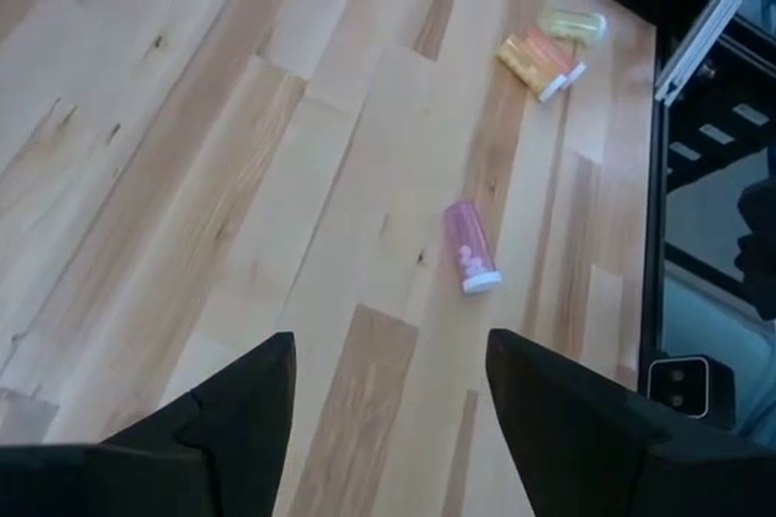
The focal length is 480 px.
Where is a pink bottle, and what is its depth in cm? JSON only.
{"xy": [482, 277], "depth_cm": 32.4}
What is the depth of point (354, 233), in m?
0.326
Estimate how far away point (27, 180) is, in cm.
26.9
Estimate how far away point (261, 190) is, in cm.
31.4
